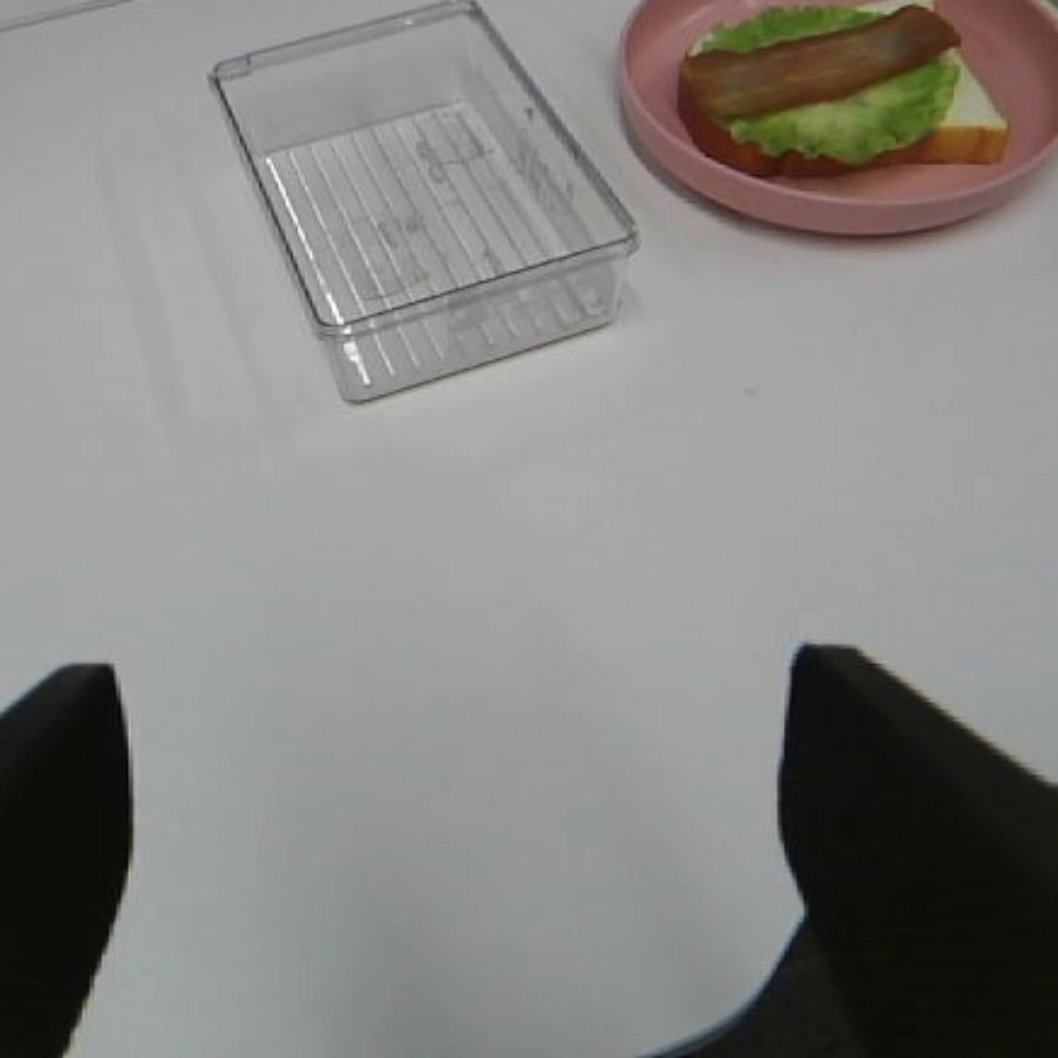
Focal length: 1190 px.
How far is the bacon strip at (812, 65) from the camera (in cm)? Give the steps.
True size: about 12.5 cm
Endpoints: (690, 94), (954, 32)
Size in pixels = sqrt((954 - 690)^2 + (94 - 32)^2) = 271 px
Depth = focal length * true size / size in pixels = 1190 * 12.5 / 271 = 54.9 cm
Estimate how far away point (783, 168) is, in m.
0.537
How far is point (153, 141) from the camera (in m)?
0.596
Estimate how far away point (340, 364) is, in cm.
46.0
